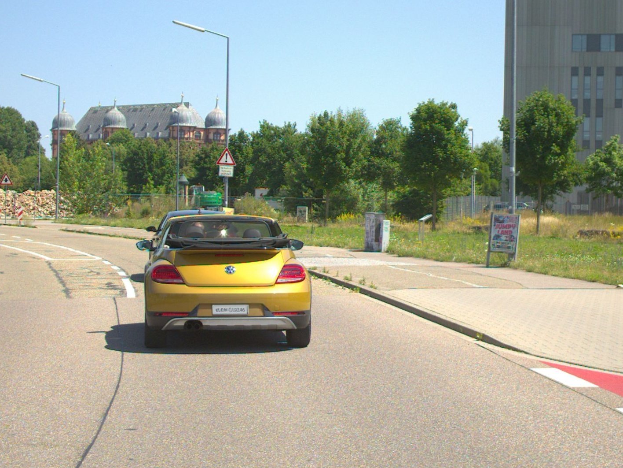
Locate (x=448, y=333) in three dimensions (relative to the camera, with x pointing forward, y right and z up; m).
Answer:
(18.33, 1.67, -1.21)

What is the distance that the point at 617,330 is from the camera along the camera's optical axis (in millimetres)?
17566

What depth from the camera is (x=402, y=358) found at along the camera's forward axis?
15552 mm

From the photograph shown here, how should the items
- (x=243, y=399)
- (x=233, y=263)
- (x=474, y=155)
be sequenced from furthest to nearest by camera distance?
1. (x=474, y=155)
2. (x=233, y=263)
3. (x=243, y=399)

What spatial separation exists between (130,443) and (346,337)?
7818 mm

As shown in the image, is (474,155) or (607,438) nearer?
(607,438)

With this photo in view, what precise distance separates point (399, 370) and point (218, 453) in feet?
16.3

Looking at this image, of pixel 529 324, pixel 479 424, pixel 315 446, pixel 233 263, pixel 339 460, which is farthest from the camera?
pixel 529 324

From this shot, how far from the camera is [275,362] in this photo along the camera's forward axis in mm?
15083

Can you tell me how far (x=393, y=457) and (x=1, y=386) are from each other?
4.78 meters

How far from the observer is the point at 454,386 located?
13.1 meters

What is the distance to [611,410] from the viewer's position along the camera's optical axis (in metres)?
11.7

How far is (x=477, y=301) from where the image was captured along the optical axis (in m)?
22.8

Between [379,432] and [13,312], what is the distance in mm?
12380

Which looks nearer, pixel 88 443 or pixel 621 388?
pixel 88 443

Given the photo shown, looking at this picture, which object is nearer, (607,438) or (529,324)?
(607,438)

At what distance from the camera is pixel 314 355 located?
15.8 m

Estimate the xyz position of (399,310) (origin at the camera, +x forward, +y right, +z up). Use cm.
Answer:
(2196, 128, -110)

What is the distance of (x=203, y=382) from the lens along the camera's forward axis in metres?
15.0

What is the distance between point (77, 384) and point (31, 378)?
68 cm

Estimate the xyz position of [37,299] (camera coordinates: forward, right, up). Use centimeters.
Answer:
(2513, -455, -107)

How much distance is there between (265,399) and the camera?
12.3 m

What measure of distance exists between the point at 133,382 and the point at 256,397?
1.48 m
